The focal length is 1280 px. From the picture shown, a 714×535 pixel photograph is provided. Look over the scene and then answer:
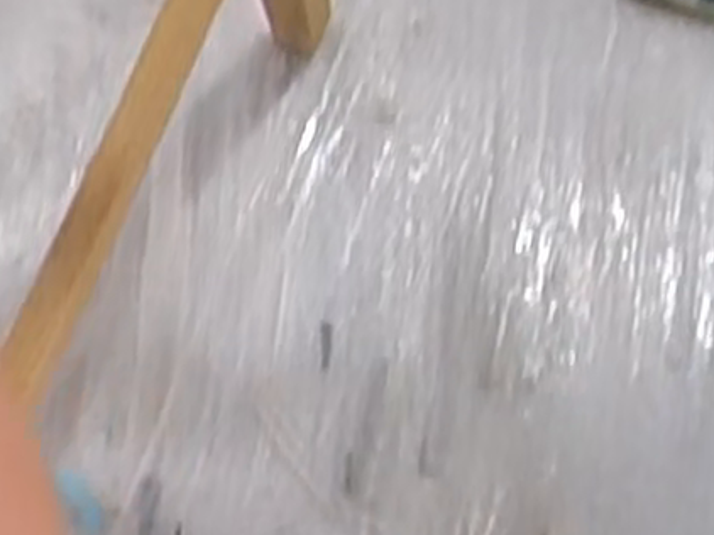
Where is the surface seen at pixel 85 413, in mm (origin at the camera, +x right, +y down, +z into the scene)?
(-164, 88, 779)

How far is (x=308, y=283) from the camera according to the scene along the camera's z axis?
822mm

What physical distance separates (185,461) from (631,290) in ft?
0.987

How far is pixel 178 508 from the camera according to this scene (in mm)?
770

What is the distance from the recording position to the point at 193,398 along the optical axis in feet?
2.598

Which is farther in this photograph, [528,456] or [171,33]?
[528,456]

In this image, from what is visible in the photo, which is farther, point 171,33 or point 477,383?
point 477,383

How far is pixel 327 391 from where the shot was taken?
2.612 feet

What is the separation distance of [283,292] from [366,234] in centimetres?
6.6

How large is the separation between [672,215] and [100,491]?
403 mm

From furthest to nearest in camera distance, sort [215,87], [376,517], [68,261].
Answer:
1. [215,87]
2. [376,517]
3. [68,261]

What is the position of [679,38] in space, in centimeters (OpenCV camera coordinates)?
(22.8, -16.2, 89.5)

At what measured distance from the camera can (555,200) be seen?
841mm

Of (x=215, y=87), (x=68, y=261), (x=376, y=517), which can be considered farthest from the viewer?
(x=215, y=87)

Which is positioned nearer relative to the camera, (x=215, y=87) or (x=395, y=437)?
(x=395, y=437)

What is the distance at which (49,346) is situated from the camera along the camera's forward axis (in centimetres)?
55.2

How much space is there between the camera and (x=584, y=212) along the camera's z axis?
840 mm

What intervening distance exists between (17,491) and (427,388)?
1.944ft

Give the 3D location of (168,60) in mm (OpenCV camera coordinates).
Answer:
(-91, -100, 611)

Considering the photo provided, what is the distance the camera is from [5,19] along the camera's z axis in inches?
34.81

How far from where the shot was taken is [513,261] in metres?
0.828

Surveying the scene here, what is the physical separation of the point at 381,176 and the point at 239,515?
23.8cm

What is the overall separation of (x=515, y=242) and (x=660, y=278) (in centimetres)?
9.5
